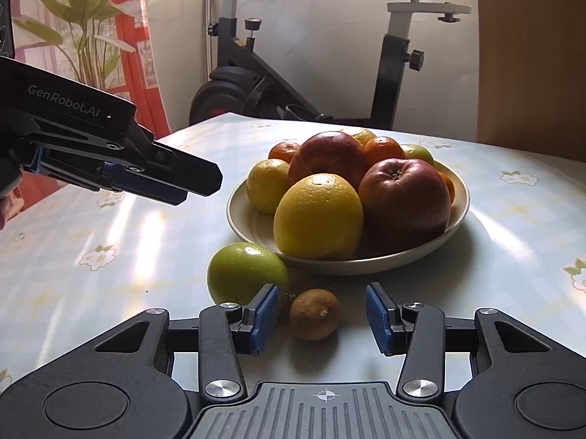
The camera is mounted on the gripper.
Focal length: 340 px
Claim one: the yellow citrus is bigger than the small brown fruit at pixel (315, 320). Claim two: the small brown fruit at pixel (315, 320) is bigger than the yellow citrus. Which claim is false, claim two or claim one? claim two
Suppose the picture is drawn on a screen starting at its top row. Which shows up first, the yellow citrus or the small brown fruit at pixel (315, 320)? the yellow citrus
